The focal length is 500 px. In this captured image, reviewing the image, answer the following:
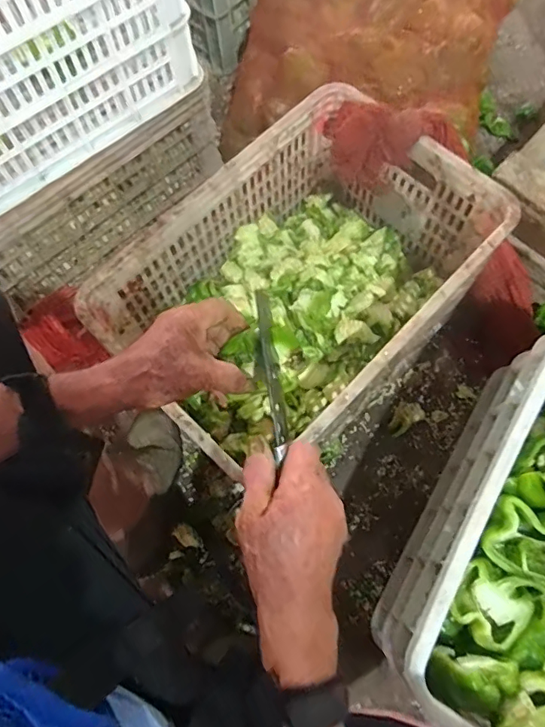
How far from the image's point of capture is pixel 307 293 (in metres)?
0.763

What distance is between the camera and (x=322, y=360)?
2.463ft

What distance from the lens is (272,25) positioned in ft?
3.021

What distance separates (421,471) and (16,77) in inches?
30.43

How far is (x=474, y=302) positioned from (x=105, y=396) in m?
0.689

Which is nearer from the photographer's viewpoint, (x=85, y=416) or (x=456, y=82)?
(x=85, y=416)

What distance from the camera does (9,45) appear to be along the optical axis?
540 millimetres

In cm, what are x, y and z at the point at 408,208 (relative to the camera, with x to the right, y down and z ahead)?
(22.0, -25.0, 80.7)

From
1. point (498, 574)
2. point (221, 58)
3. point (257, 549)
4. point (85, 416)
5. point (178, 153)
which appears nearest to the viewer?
point (257, 549)

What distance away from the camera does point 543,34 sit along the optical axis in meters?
1.176

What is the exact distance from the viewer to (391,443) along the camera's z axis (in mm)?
831

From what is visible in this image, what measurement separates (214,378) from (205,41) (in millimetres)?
885

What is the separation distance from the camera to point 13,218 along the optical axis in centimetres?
68.5

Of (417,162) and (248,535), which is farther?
(417,162)

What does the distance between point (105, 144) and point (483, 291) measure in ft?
2.112

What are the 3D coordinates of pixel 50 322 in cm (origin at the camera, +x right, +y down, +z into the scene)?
(-36.5, -6.7, 81.7)

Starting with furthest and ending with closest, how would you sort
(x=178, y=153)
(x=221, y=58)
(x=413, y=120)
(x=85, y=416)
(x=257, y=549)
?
(x=221, y=58) > (x=178, y=153) > (x=413, y=120) > (x=85, y=416) > (x=257, y=549)

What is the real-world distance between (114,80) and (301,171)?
31.8 cm

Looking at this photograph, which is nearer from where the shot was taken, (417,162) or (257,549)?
(257,549)

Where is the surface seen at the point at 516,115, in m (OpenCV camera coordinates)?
(0.505, -0.515, 1.034)

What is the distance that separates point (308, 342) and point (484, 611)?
40.6 centimetres

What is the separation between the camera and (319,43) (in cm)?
86.4

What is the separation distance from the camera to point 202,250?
30.67 inches
